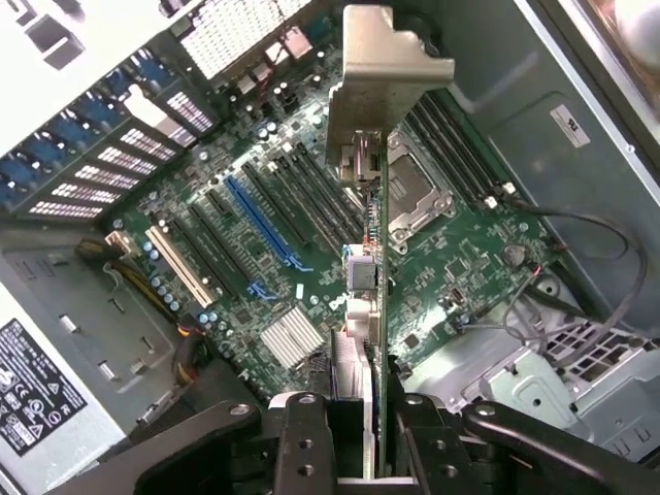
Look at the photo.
Which is closer to the camera if you compare the spot at column 184, row 121 and the spot at column 311, row 197?
A. the spot at column 311, row 197 B. the spot at column 184, row 121
-> B
Which is closer to the camera if you compare the spot at column 189, row 328 and the spot at column 374, row 394?
A. the spot at column 374, row 394 B. the spot at column 189, row 328
-> A
distance camera the spot at column 549, row 333
A. 61.5 cm B. 36.7 cm
-> B
